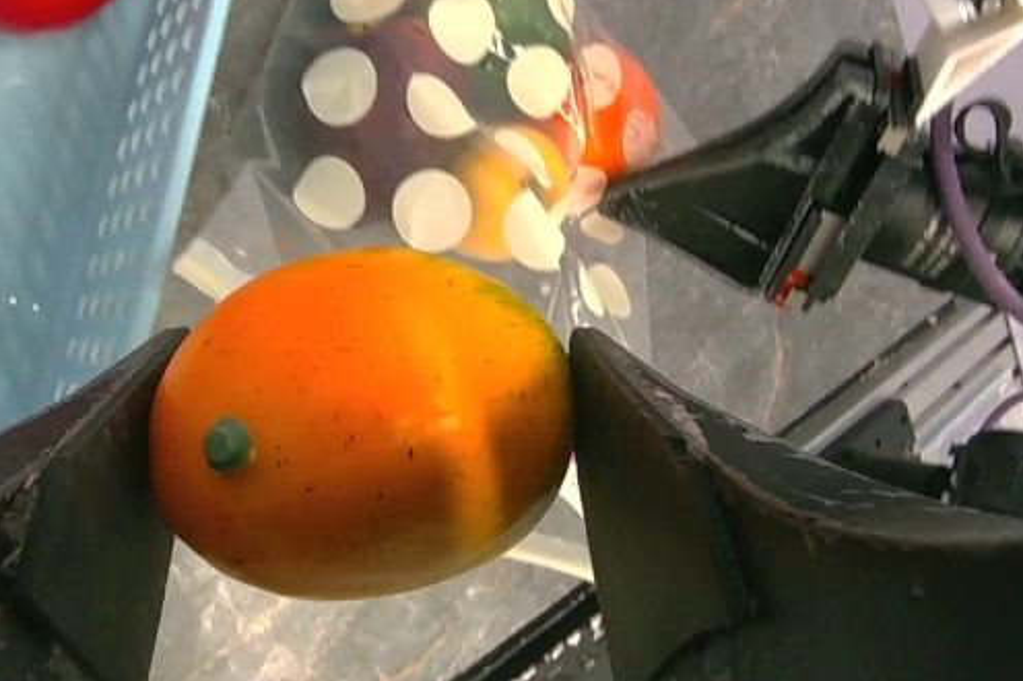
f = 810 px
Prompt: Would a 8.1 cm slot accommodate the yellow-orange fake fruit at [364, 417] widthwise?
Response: yep

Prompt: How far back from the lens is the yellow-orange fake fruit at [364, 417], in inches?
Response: 4.1

